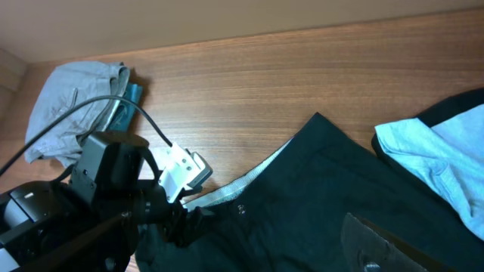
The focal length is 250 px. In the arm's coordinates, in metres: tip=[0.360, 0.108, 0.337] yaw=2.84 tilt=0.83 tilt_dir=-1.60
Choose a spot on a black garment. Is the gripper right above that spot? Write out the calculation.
Black garment: at (325, 180)
Spot straight below the gripper: (298, 227)
Gap right in the image ≈ 0.051 m
Gap up in the image ≈ 0.076 m
Image right, in the arm's axes = (cos(yaw), sin(yaw)) = (cos(2.84), sin(2.84)) = (-0.955, 0.297)
Image up, in the arm's axes = (-sin(yaw), cos(yaw)) = (-0.297, -0.955)
Move = gap right * image right + gap up * image up = 0.051 * (-0.955, 0.297) + 0.076 * (-0.297, -0.955) = (-0.071, -0.057) m
Goal = tip + move = (0.360, 0.108) + (-0.071, -0.057) = (0.289, 0.051) m
Distance to move = sqrt((-0.071)^2 + (-0.057)^2) = 0.091 m
Lined up (within 0.02 m)? 0.091 >= 0.02, so no
